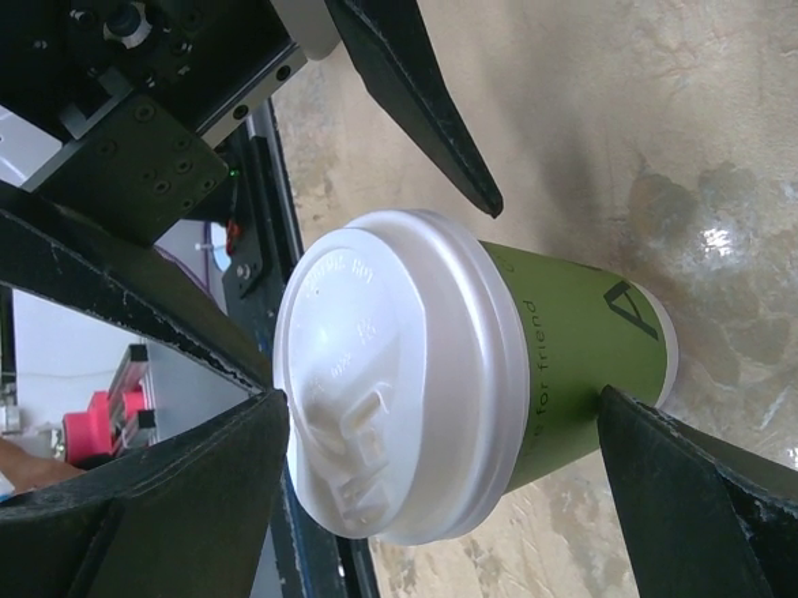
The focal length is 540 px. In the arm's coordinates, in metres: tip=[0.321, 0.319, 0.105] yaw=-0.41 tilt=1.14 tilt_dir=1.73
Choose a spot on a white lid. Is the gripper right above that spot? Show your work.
White lid: pixel (401, 354)
Spot straight below the gripper: (441, 399)
Error right in the image: about 0.021 m (measured in the arm's xy plane; from this camera angle, the point appears left of the landing spot)
Error up in the image: about 0.015 m
Image right, in the arm's axes = (cos(yaw), sin(yaw)) = (cos(-0.41), sin(-0.41)) = (0.917, -0.399)
Image up, in the arm's axes = (-sin(yaw), cos(yaw)) = (0.399, 0.917)
Move = error right * image right + error up * image up = 0.021 * (0.917, -0.399) + 0.015 * (0.399, 0.917) = (0.025, 0.005) m
New position = tip + move = (0.321, 0.319) + (0.025, 0.005) = (0.346, 0.324) m
Length of the move = sqrt(0.025^2 + 0.005^2) = 0.025 m
Lined up (within 0.02 m)? 0.025 >= 0.02, so no
